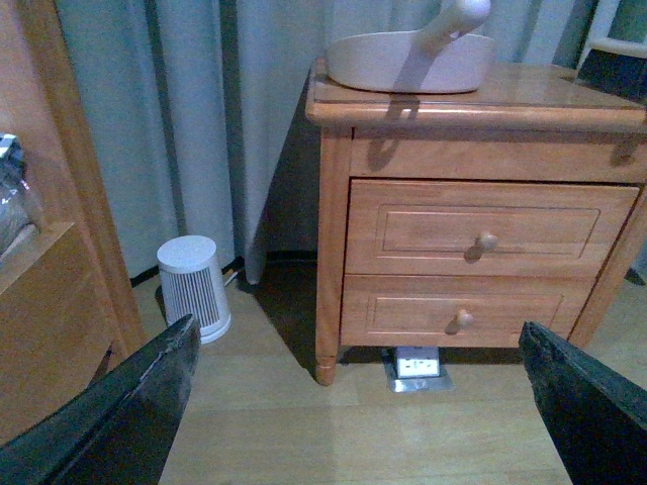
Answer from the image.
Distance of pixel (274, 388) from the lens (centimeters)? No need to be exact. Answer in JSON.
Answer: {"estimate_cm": 74}
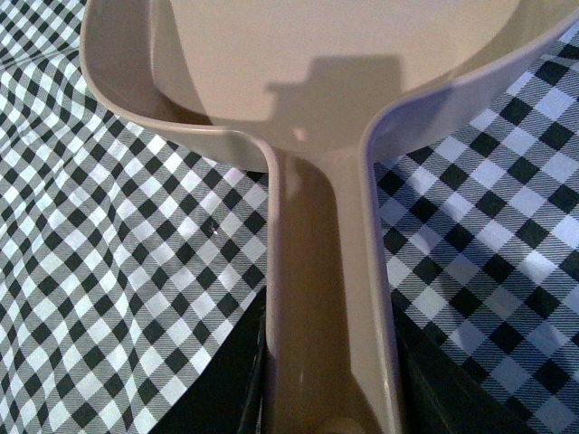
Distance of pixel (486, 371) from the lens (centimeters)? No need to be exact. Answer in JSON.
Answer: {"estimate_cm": 15}
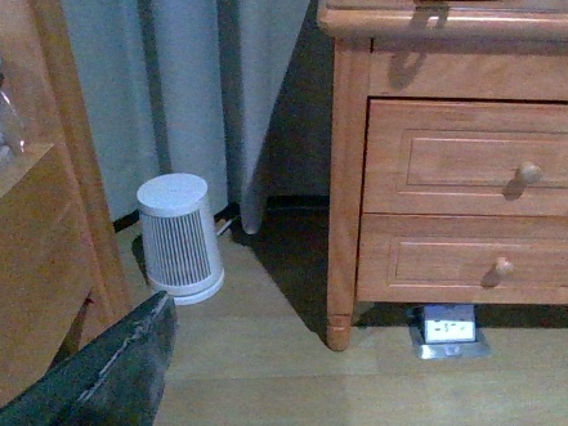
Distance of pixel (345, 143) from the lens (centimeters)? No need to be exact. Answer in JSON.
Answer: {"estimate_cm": 59}
